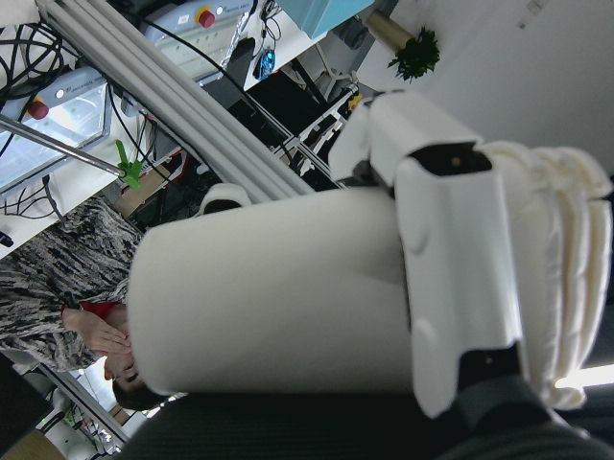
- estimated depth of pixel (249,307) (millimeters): 109
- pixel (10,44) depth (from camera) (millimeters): 560
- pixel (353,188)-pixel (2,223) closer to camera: pixel (353,188)
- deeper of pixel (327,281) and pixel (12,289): pixel (12,289)
